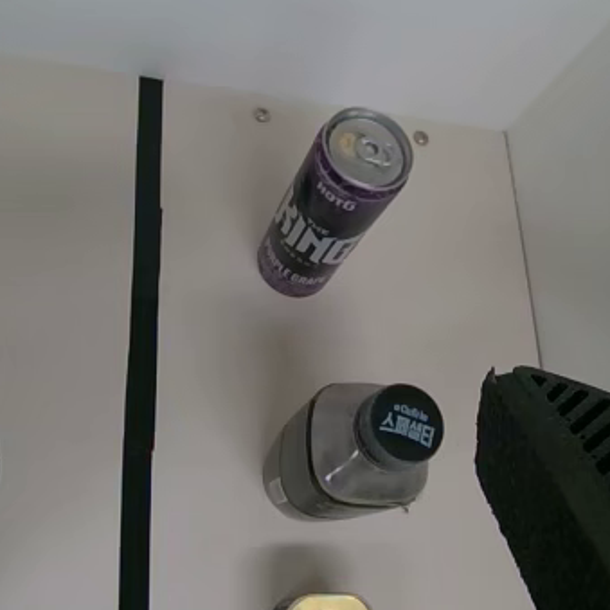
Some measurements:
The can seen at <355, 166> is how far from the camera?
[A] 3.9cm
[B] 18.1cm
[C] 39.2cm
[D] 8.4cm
[C]
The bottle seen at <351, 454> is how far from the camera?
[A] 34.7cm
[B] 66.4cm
[A]
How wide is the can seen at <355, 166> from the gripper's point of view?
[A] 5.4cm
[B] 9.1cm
[A]
